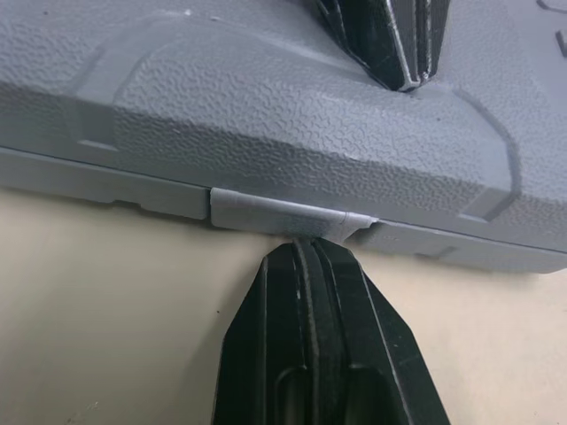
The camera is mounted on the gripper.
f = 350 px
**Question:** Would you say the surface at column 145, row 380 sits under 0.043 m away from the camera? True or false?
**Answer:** False

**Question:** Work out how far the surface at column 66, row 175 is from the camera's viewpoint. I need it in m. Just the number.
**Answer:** 0.079

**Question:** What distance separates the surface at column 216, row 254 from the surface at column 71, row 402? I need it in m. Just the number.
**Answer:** 0.046

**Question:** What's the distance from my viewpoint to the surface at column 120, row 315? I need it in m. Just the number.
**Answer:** 0.087

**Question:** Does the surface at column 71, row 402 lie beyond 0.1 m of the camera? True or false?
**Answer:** False

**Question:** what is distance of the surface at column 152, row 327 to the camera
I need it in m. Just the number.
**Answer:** 0.087

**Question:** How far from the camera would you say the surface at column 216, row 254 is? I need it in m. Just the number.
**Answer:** 0.099

